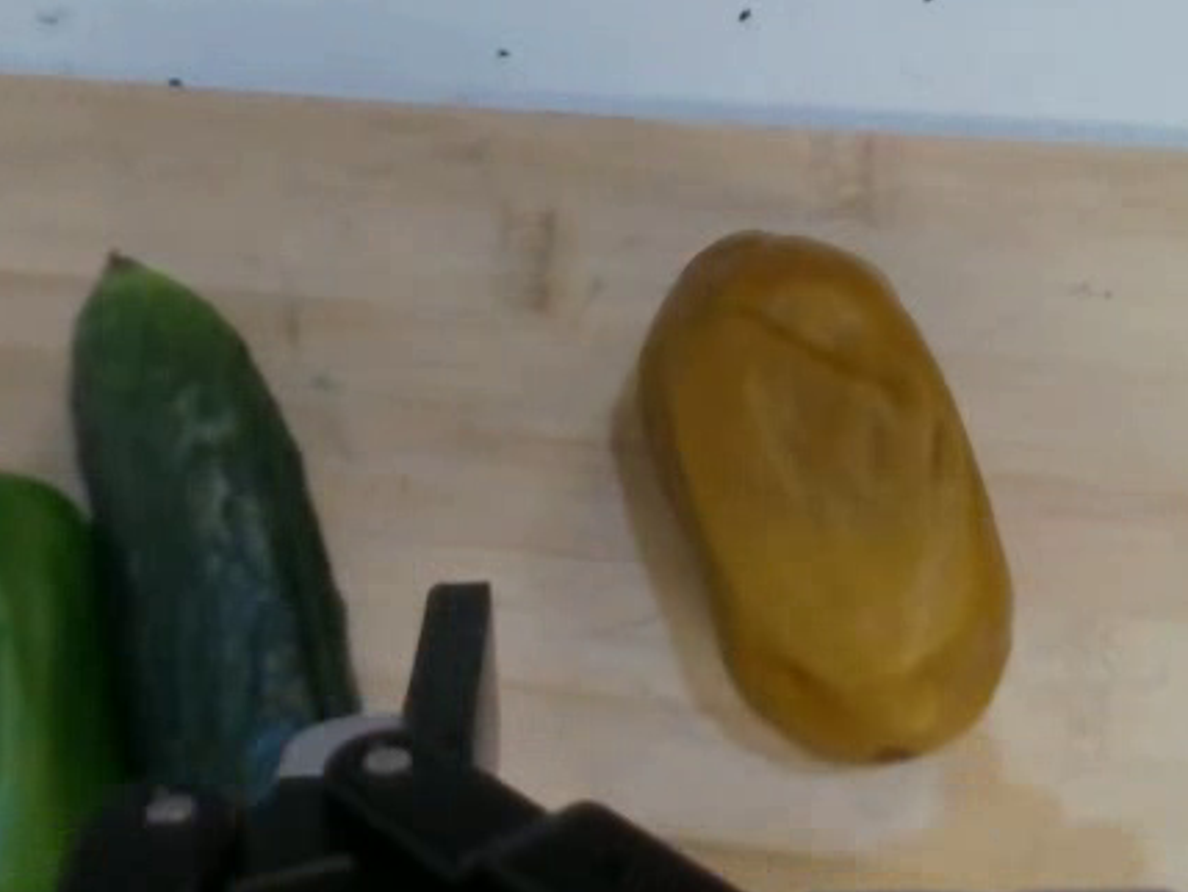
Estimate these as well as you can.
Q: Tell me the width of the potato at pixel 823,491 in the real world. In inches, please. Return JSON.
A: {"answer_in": 1.8}
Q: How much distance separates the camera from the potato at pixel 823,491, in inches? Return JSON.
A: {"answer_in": 10.2}
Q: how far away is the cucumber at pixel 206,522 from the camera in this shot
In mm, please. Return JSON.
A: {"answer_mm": 283}
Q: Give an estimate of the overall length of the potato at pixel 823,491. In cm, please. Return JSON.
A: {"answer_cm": 9.1}
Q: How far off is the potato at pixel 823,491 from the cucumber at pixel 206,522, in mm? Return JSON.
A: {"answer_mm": 103}
